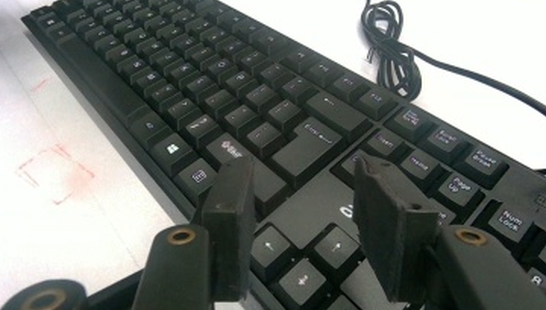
How much farther from the viewer is the point at 65,56 than the point at 69,251?
(a) 4 cm
(b) 8 cm
(c) 6 cm
(d) 3 cm
=> (b)
How much farther from the viewer is the point at 486,61 than the point at 169,145?
(a) 6 cm
(b) 17 cm
(c) 10 cm
=> (a)
How much farther from the viewer is the point at 81,169 than the point at 279,297?
(a) 4 cm
(b) 7 cm
(c) 2 cm
=> (b)
Please tell me the depth of the point at 314,287 as seen from the camera.
(a) 26 cm
(b) 5 cm
(c) 12 cm
=> (c)
Work out how far the point at 69,251 is from the point at 65,56.
(a) 15 cm
(b) 9 cm
=> (a)
Distance of the point at 169,145 relative to the point at 314,287?
(a) 38 cm
(b) 10 cm
(c) 74 cm
(d) 19 cm
=> (b)
Give me the direct distance from the point at 279,297 to the point at 486,61.
(a) 223 cm
(b) 22 cm
(c) 48 cm
(d) 103 cm
=> (b)
